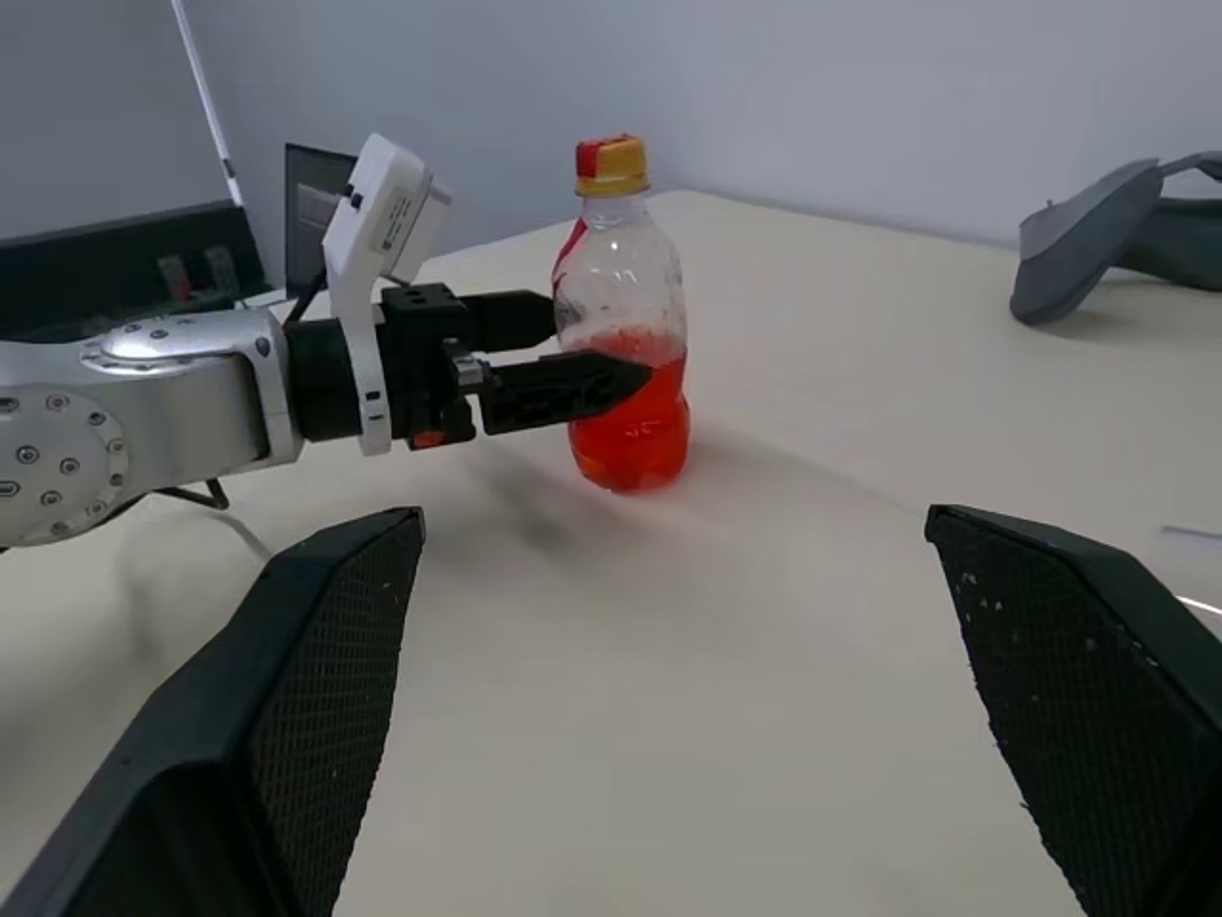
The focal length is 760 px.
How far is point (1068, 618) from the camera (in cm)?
7.3
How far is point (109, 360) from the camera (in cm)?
25.5
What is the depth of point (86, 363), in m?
0.25
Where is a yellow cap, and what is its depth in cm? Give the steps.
Pixel: (613, 170)
Edges: (577, 165), (646, 165)
Size in pixels = 646 − 577 = 69 px
Real size ≈ 2.7 cm
Distance = focal length × real size / size in pixels = 760 × 2.7 / 69 = 29.7 cm
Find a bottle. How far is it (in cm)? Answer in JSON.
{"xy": [617, 277], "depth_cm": 31.3}
